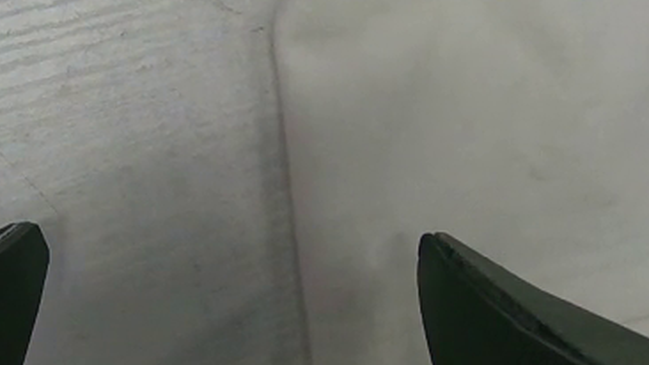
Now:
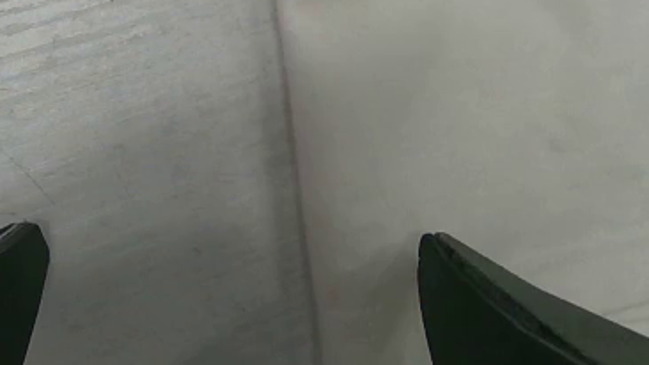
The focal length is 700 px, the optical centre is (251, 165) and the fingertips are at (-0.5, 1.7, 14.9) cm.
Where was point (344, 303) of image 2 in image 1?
[333, 315]
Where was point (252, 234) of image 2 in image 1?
[248, 252]
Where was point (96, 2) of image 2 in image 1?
[107, 36]
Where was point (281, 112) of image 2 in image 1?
[276, 139]
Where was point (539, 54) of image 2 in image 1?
[519, 88]
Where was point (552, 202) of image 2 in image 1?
[532, 226]
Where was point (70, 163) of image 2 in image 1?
[80, 184]
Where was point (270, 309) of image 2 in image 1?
[264, 322]
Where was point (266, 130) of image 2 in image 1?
[262, 155]
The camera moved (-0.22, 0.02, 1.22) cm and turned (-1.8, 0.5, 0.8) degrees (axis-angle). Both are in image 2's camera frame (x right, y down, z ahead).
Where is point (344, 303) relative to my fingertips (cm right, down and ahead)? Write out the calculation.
Match in image 1: (333, 315)
Lens distortion: small
Corrected for the turn = (333, 315) rotated by (1.8, -0.5, -0.8) degrees = (328, 291)
Shift in x = 328 - 344 = -16 px
Pixels from centre = 328 - 251 = 77 px
Depth = (focal length · move right - pixels from centre · move ahead) / shift = (700 · (-0.22) - 77 · 1.22) / (-16) = (-154 - 93.94) / (-16) = -247.94 / (-16) = 15.5 cm
Right of the camera = (x - centre x) · depth / focal length = (344 - 251) · 15.5 / 700 = 2.1 cm
Down from the camera = (y - centre y) · depth / focal length = (303 - 165) · 15.5 / 700 = 3.1 cm
From the fingertips = (right, down, depth) - fingertips = (2.1, 3.1, 15.5) - (-0.5, 1.7, 14.9) = (2.6, 1.4, 0.6) cm
Between the fingers? maybe
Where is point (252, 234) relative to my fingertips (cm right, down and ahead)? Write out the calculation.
Match in image 1: (248, 252)
Lens distortion: small
Corrected for the turn = (248, 252) rotated by (1.8, -0.5, -0.8) degrees = (243, 230)
Shift in x = 243 - 252 = -9 px, too small to triangulate
Depth by eye ≈ 16.0 cm
Right of the camera = (x - centre x) · depth / focal length = (252 - 251) · 16.0 / 700 = 0.0 cm
Down from the camera = (y - centre y) · depth / focal length = (234 - 165) · 16.0 / 700 = 1.6 cm
From the fingertips = (right, down, depth) - fingertips = (0.0, 1.6, 16.0) - (-0.5, 1.7, 14.9) = (0.5, -0.1, 1.1) cm
Between the fingers? maybe
